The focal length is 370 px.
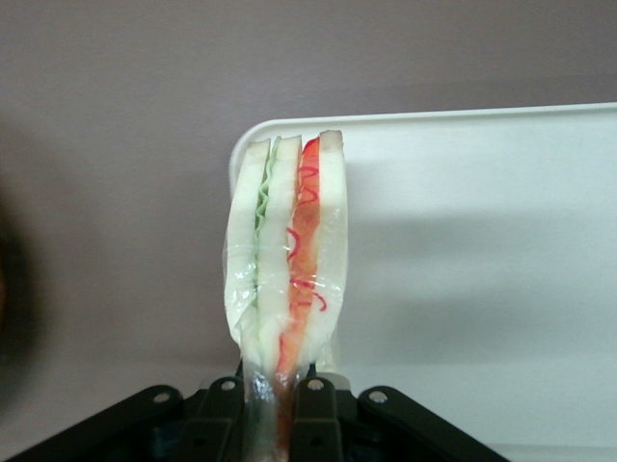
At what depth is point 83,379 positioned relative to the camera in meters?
0.308

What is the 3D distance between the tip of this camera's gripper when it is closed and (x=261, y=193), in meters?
0.071

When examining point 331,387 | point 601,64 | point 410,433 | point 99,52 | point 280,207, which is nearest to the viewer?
point 410,433

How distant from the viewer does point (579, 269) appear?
0.256 metres

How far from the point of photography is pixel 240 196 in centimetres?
16.5

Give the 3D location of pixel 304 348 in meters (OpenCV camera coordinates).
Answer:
(-0.002, 0.039, 0.128)

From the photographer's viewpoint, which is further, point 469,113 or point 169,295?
point 169,295

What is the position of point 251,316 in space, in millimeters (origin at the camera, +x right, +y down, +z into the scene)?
(-22, 29, 134)

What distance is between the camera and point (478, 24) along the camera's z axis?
0.772ft

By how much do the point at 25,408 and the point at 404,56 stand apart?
41.0 cm

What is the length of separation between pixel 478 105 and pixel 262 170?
160 millimetres

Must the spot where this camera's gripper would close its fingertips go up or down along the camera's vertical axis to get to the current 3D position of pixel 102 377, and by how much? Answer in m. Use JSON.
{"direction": "down", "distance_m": 0.065}

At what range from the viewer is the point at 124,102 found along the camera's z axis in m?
0.265

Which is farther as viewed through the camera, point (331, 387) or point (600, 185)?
point (600, 185)

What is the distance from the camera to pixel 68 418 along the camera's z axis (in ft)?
1.036

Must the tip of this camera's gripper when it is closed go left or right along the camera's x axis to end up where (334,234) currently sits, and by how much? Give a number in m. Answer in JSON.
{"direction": "right", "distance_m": 0.021}

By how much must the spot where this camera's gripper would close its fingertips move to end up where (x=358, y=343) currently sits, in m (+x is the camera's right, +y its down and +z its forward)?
(0.047, 0.027, 0.115)

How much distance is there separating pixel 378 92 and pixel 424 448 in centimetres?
21.7

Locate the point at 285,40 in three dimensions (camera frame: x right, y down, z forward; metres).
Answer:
(-0.017, -0.130, 0.248)

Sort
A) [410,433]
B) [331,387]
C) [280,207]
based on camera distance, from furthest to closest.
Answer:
[280,207]
[331,387]
[410,433]

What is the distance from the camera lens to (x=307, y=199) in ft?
0.517

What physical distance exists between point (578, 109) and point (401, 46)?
120mm

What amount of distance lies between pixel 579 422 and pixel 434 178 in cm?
21.3

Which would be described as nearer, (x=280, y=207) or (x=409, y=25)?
(x=280, y=207)

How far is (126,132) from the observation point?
0.882 ft

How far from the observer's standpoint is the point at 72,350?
303mm

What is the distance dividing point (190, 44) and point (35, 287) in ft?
0.734
